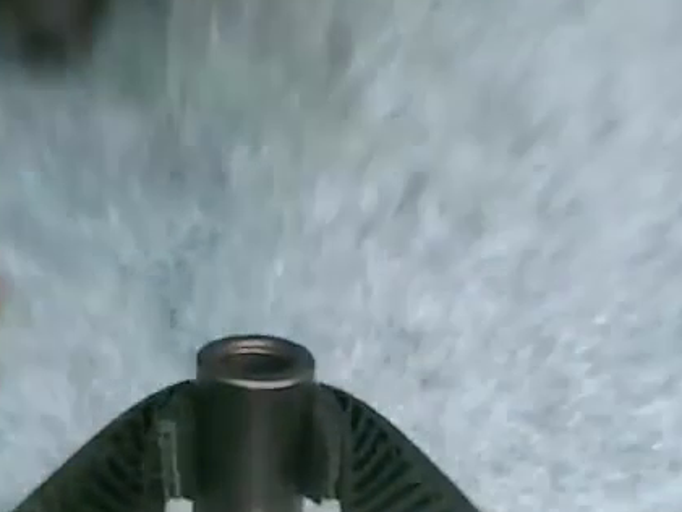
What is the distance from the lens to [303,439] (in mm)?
117

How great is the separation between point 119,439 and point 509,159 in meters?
0.090

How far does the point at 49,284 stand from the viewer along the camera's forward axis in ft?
0.492

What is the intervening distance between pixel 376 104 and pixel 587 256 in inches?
2.12

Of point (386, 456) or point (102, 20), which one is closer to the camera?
point (386, 456)

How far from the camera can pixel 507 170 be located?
14.7cm

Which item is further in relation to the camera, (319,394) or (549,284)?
(549,284)

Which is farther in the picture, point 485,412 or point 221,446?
point 485,412

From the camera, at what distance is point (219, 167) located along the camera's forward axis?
0.478 ft

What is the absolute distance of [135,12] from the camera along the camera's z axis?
0.455ft

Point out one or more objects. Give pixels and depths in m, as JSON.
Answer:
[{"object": "black sleeve", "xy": [248, 472], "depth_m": 0.113}]

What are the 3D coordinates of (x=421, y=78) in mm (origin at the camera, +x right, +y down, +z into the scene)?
(16, -34, 143)

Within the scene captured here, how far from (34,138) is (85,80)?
15 mm

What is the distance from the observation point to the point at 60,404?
6.11 inches

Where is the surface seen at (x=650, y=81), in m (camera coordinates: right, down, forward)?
(0.060, -0.034, 0.144)

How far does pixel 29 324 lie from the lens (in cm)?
15.2

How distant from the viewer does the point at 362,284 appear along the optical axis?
5.99 inches

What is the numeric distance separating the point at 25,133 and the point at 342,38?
6.4 centimetres
